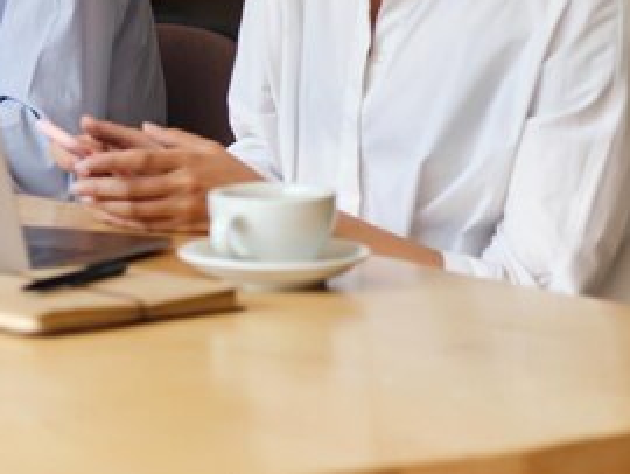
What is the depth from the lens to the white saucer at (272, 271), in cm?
168.7
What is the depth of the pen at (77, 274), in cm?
167.0
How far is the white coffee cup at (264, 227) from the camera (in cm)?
169.4
